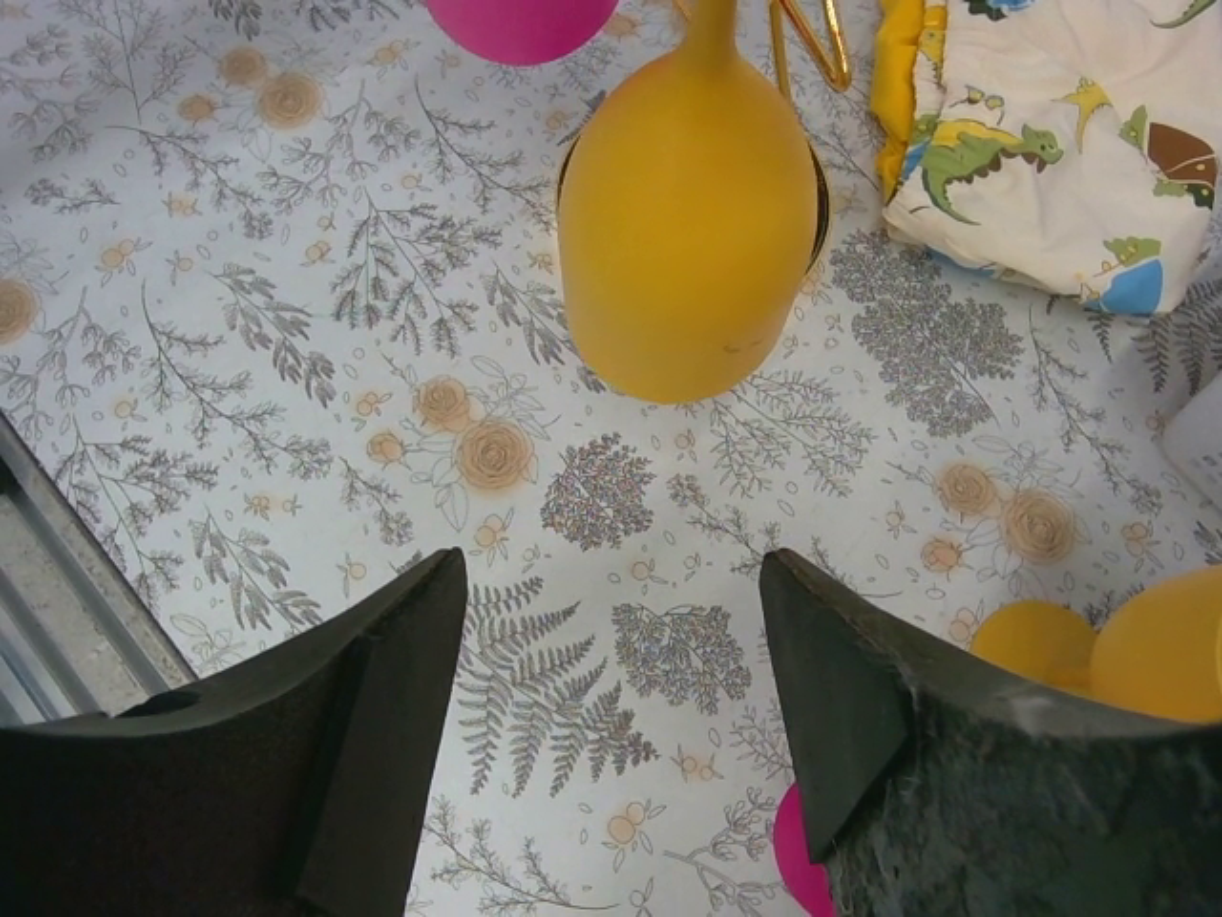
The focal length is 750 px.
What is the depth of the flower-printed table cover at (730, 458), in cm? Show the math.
Physical span ≈ 59.9 cm
Opposite edges: (39, 458), (1161, 458)
Apparent span = 1161 − 39 = 1122 px
Distance = focal length × physical span ÷ apparent span = 750 × 59.9 ÷ 1122 = 40.0 cm
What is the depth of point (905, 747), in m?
0.076
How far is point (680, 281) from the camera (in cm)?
19.5
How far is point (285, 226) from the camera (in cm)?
42.7
